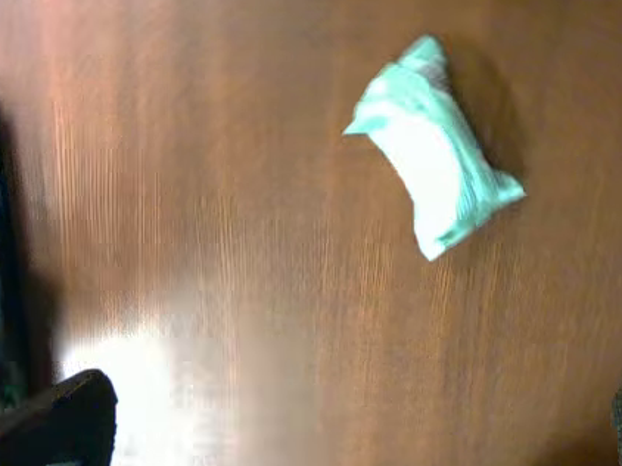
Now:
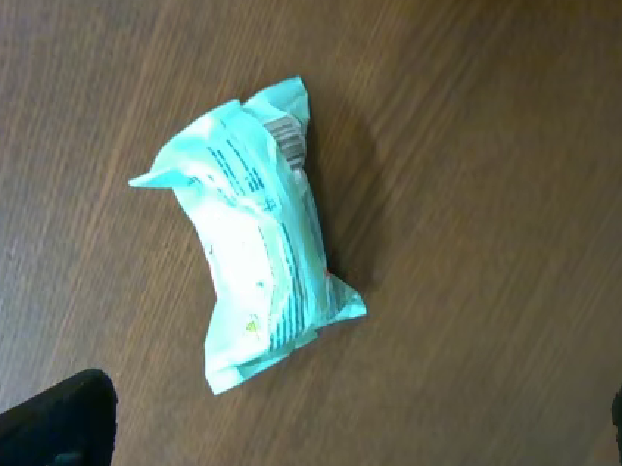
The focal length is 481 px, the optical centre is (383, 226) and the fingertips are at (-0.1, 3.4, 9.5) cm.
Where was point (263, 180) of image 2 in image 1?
[423, 104]
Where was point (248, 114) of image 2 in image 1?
[403, 68]
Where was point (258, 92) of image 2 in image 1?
[405, 52]
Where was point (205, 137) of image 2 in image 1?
[379, 90]
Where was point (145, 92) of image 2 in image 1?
[339, 79]
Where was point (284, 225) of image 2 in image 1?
[444, 129]
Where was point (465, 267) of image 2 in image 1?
[601, 142]
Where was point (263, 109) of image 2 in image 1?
[412, 63]
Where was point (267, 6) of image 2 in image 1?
out of view
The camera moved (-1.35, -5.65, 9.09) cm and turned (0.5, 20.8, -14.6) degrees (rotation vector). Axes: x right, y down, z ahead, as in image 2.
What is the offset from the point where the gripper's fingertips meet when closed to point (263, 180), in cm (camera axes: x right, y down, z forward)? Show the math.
In image 1: (423, 104)
Lens distortion: small
With the camera's turn undone = (423, 104) rotated by (-0.5, -20.8, 14.6) degrees = (277, 97)
Parallax in y = 97 - 180 = -83 px
Pixels from centre = 97 - 226 = -129 px
Depth = (focal length * move down - pixels from centre * move ahead) / parallax = (481 * (-5.65) - (-129) * 9.09) / (-83) = (-2717.65 - (-1172.61)) / (-83) = -1545.04 / (-83) = 18.6 cm
Right of the camera = (x - centre x) * depth / focal length = (263 - 383) * 18.6 / 481 = -4.6 cm
Down from the camera = (y - centre y) * depth / focal length = (180 - 226) * 18.6 / 481 = -1.8 cm
From the fingertips = (right, down, depth) - fingertips = (-4.6, -1.8, 18.6) - (-0.1, 3.4, 9.5) = (-4.5, -5.2, 9.1) cm
Would closing now pinch that exact spot? no
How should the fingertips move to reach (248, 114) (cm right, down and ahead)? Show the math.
In image 1: (403, 68)
Lens distortion: small
With the camera's turn undone = (403, 68) rotated by (-0.5, -20.8, 14.6) degrees = (267, 55)
Parallax in y = 55 - 114 = -59 px
Pixels from centre = 55 - 226 = -171 px
Depth = (focal length * move down - pixels from centre * move ahead) / parallax = (481 * (-5.65) - (-171) * 9.09) / (-59) = (-2717.65 - (-1554.39)) / (-59) = -1163.26 / (-59) = 19.7 cm
Right of the camera = (x - centre x) * depth / focal length = (248 - 383) * 19.7 / 481 = -5.5 cm
Down from the camera = (y - centre y) * depth / focal length = (114 - 226) * 19.7 / 481 = -4.6 cm
From the fingertips = (right, down, depth) - fingertips = (-5.5, -4.6, 19.7) - (-0.1, 3.4, 9.5) = (-5.4, -8.0, 10.2) cm
Would closing now pinch that exact spot? no
